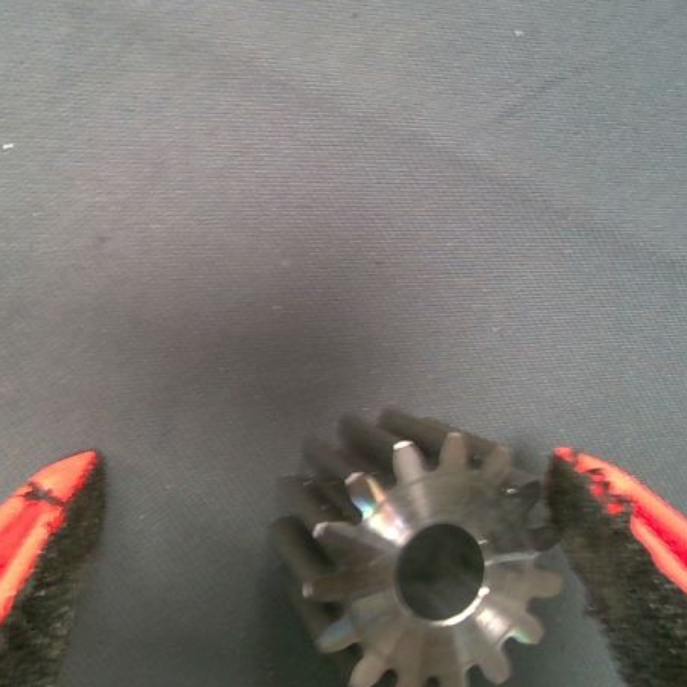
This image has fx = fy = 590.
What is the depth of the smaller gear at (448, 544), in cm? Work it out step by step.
Physical size: about 3.9 cm
Endpoints: (294, 578), (542, 525)
Apparent size = sqrt((542 - 294)^2 + (578 - 525)^2) = 254 px
Depth = focal length * physical size / apparent size = 590 * 3.9 / 254 = 9.1 cm
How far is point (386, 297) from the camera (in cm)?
11.3
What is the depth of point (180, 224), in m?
0.104
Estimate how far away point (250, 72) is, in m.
0.106
